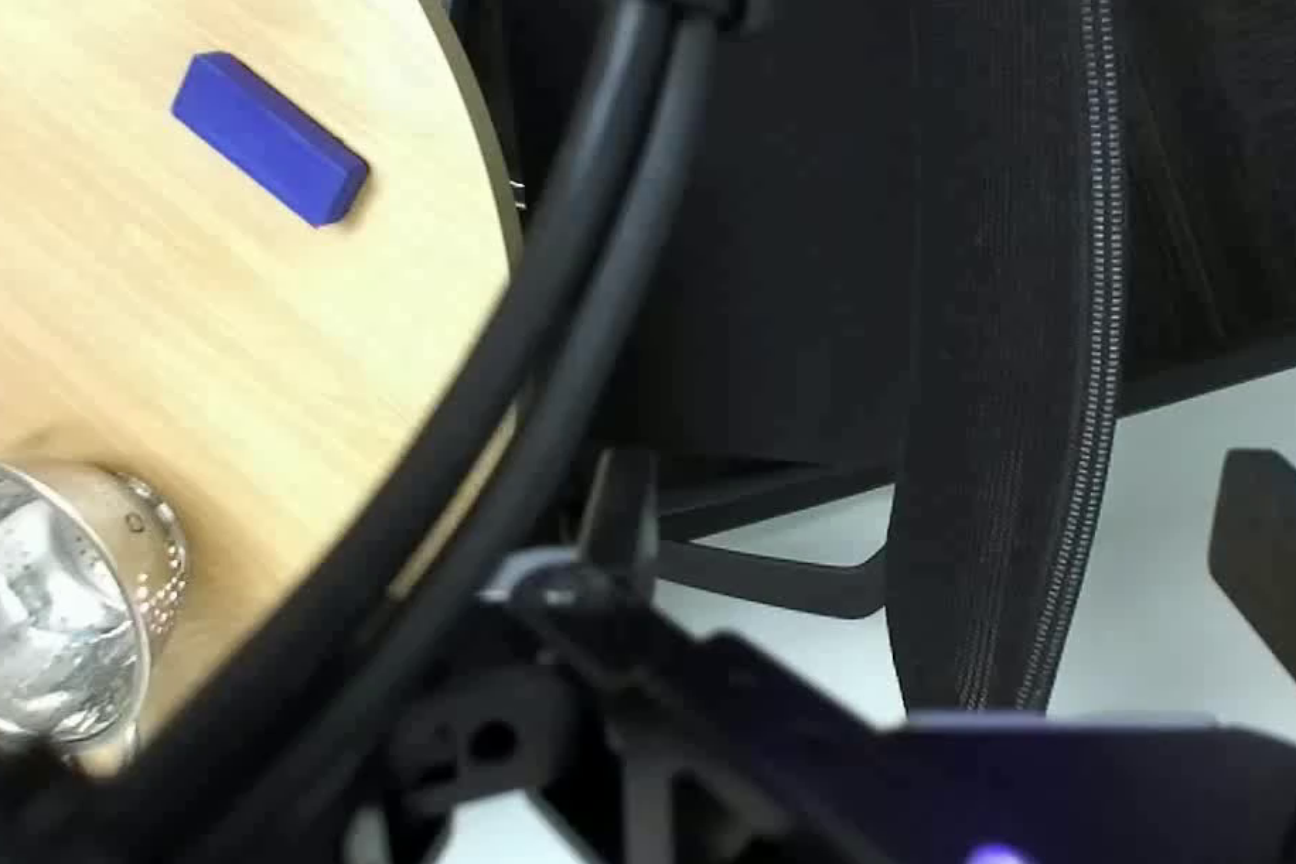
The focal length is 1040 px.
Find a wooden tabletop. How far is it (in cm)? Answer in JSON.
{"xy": [246, 327], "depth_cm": 75.3}
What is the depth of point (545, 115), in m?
0.907
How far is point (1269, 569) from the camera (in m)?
0.143
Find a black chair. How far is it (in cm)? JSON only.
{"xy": [826, 215], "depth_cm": 88.6}
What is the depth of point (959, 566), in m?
0.520
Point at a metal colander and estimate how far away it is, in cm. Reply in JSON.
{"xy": [21, 591], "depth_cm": 81.8}
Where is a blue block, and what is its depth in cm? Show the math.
Pixel: (269, 137)
Edges: (242, 171), (295, 105)
Size in pixels = √((295 - 242)² + (171 - 105)²) = 85 px
Real size ≈ 5.6 cm
Depth = focal length × real size / size in pixels = 1040 × 5.6 / 85 = 68.5 cm
